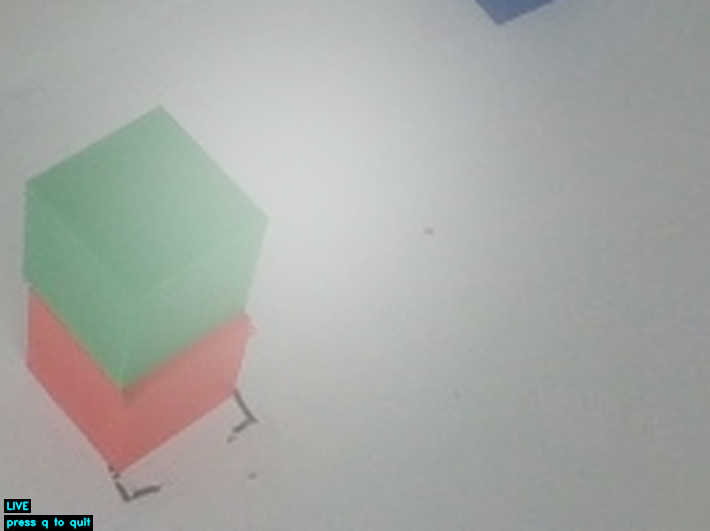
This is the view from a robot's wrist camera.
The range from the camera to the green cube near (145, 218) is 433 mm.
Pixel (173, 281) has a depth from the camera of 427 mm.
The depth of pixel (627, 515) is 528 mm.
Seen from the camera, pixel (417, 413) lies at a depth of 535 mm.
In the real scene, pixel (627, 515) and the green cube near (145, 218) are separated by 199 mm, point to point.
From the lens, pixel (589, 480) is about 532 mm away.
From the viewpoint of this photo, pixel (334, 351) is 542 mm away.
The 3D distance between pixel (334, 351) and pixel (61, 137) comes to 129 mm.
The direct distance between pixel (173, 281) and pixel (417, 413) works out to 137 mm.
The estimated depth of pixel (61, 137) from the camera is 572 mm.
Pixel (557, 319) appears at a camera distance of 566 mm.
